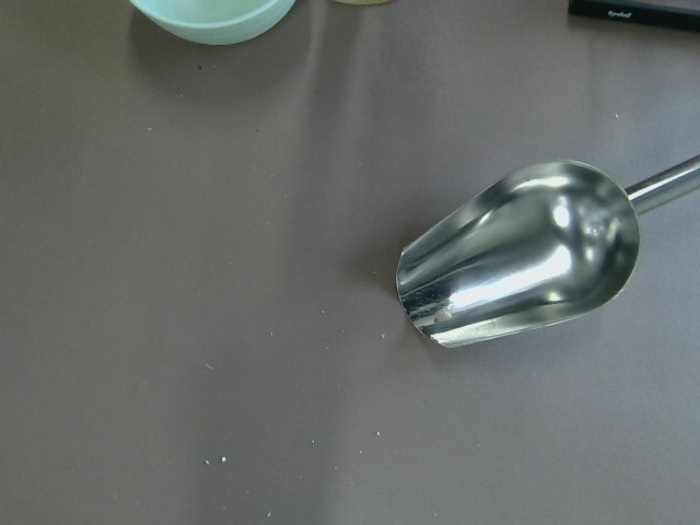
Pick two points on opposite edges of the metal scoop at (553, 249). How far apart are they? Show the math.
Actual size ~ 10.1 cm
Edge pixels: (534, 165), (570, 317)
Apparent size = sqrt((570 - 534)**2 + (317 - 165)**2) = 156 px
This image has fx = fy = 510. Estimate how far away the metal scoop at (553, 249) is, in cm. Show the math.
Depth = focal length * actual size / apparent size = 510 * 10.1 / 156 = 33.0 cm
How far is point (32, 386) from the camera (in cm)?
34.2
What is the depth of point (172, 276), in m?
0.35
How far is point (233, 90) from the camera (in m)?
0.37
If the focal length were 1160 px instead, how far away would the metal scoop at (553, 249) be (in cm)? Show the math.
Depth = focal length * actual size / apparent size = 1160 * 10.1 / 156 = 75.1 cm
